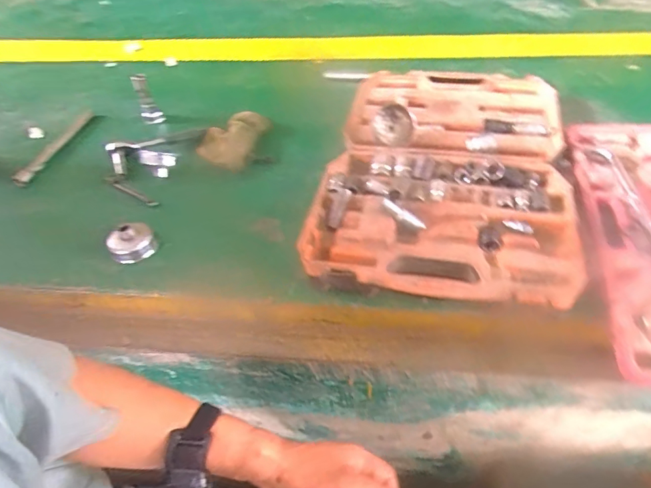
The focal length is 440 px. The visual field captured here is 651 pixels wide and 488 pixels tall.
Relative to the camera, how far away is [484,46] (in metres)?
1.072

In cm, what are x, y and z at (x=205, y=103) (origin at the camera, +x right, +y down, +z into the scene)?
(-27.4, -32.5, 104.6)

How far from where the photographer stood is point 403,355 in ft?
2.055

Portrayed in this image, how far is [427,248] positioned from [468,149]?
245 mm

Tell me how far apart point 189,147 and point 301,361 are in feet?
1.697

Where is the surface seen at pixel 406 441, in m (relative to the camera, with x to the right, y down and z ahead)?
(0.159, 0.384, 0.840)

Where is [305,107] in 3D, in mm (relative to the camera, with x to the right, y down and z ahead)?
(-41, -299, 969)

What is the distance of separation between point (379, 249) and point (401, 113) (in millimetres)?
310

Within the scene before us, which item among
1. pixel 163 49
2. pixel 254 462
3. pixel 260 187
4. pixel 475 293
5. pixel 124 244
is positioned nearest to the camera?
pixel 254 462

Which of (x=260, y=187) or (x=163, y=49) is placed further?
(x=163, y=49)

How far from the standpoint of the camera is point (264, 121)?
942 millimetres

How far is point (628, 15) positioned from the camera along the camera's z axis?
44.46 inches

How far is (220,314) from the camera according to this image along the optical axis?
70.0cm

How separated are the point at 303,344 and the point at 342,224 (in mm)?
192

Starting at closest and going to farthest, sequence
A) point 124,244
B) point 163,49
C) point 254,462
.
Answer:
point 254,462, point 124,244, point 163,49

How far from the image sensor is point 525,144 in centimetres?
73.9

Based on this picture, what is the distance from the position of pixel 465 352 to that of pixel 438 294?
0.113m

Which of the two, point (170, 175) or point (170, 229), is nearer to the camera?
point (170, 229)

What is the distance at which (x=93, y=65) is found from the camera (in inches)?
48.72

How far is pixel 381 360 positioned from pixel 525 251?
0.257m

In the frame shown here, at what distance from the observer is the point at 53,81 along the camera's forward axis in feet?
3.900

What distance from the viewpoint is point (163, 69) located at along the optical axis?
1.173m

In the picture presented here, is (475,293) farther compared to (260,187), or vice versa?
(260,187)
